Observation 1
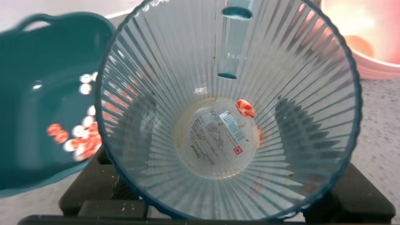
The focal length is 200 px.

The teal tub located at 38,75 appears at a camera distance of 304 mm.
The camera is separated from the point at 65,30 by 272 mm.
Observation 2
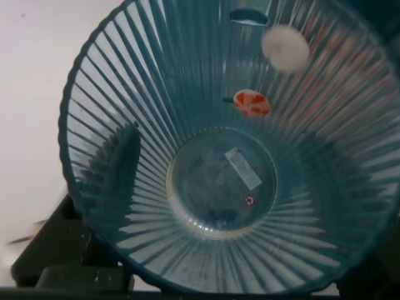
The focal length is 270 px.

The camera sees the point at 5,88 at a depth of 326 mm.
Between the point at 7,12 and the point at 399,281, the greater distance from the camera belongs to the point at 7,12.
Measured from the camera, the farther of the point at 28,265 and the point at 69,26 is the point at 69,26.
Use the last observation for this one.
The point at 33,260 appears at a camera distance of 65 mm.
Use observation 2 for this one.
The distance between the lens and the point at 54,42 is 316 mm.
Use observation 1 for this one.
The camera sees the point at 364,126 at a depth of 252 mm.
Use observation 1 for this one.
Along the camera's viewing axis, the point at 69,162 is 266 mm out.
